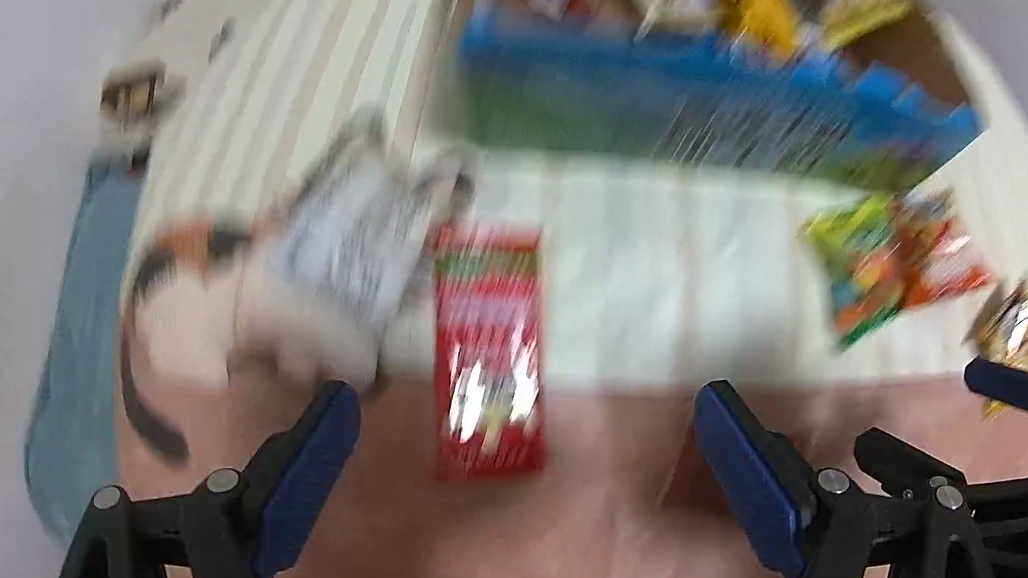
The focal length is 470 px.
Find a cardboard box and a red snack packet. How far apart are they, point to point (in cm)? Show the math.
Cardboard box: pixel (883, 116), depth ≈ 18.2 cm
Red snack packet: pixel (485, 272), depth ≈ 24.0 cm
Gap across the image ≈ 22.6 cm
Depth gap = 24.0 − 18.2 = 5.8 cm
Straight-line distance = √(gap across the image² + depth gap²) = √(22.6² + 5.8²) = 23.3 cm
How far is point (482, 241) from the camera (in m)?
0.245
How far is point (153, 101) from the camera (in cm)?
56.3
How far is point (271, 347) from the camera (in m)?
0.218
